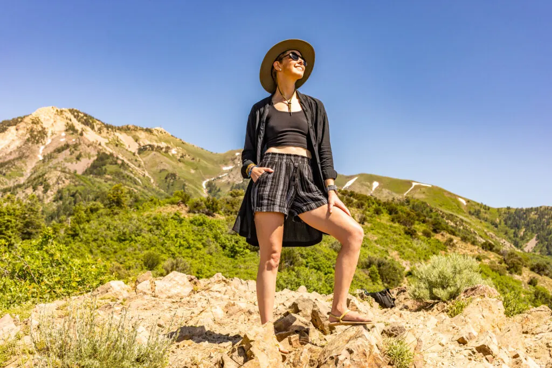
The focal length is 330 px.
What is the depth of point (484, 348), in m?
2.861
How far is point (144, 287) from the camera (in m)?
5.574
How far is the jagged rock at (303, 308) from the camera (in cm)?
353.3
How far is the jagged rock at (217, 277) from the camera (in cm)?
646.1
